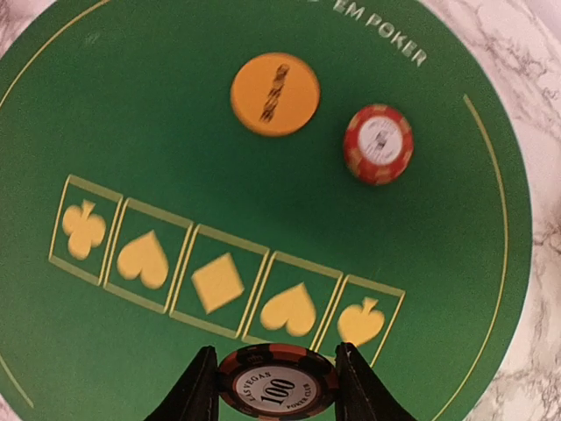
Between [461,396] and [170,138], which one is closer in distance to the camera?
[170,138]

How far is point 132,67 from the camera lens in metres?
0.159

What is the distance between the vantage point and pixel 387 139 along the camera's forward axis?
6.18 inches

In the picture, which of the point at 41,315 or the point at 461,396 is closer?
the point at 41,315

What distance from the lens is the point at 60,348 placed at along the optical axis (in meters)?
0.160

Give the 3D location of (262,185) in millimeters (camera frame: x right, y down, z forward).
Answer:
(-6, -13, 166)

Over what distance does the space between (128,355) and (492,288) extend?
26.1 centimetres

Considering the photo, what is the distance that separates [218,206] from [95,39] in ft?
0.472

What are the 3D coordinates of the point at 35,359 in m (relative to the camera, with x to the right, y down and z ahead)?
(-0.179, 0.114, 0.158)

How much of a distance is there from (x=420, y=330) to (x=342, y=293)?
6.7 cm

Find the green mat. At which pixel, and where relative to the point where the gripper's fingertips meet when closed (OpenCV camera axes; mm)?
(131, 114), offset (-85, -107, 66)

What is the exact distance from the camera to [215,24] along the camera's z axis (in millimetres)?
162

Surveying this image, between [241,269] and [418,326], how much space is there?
12.4 cm

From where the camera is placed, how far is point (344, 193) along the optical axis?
170 mm

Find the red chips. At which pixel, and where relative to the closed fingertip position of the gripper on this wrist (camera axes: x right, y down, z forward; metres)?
(378, 145), offset (0.056, -0.086, 0.063)

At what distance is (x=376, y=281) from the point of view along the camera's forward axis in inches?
6.80

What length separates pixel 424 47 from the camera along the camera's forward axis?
0.172 meters

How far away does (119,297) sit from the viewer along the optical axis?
162mm
